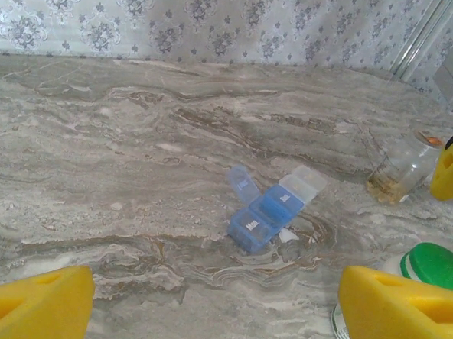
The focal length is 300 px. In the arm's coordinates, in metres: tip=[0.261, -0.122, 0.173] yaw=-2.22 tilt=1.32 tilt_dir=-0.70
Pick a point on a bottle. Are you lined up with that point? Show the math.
Bottle: pixel (428, 263)
Spot straight below the gripper: below the picture
Gap right in the picture ≈ 0.153 m
Gap up in the picture ≈ 0.062 m
Picture right, in the arm's axes = (cos(yaw), sin(yaw)) = (cos(-2.22), sin(-2.22)) = (-0.605, -0.797)
Picture up, in the arm's axes = (-sin(yaw), cos(yaw)) = (0.797, -0.605)
Move = gap right · picture right + gap up · picture up = 0.153 · (-0.605, -0.797) + 0.062 · (0.797, -0.605) = (-0.043, -0.159) m
Goal = tip + move = (0.261, -0.122) + (-0.043, -0.159) = (0.218, -0.281) m
Length of the move = √((-0.043)² + (-0.159)²) = 0.165 m
Lined up (within 0.02 m)? 0.165 ≥ 0.02, so no
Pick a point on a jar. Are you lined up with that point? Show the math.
Jar: pixel (409, 160)
Spot straight below the gripper: below the picture
Gap right in the picture ≈ 0.246 m
Gap up in the picture ≈ 0.225 m
Picture right, in the arm's axes = (cos(yaw), sin(yaw)) = (cos(-2.22), sin(-2.22)) = (-0.605, -0.797)
Picture up, in the arm's axes = (-sin(yaw), cos(yaw)) = (0.797, -0.605)
Move = gap right · picture right + gap up · picture up = 0.246 · (-0.605, -0.797) + 0.225 · (0.797, -0.605) = (0.030, -0.332) m
Goal = tip + move = (0.261, -0.122) + (0.030, -0.332) = (0.291, -0.454) m
Length of the move = √(0.030² + (-0.332)²) = 0.333 m
Lined up (within 0.02 m)? 0.333 ≥ 0.02, so no
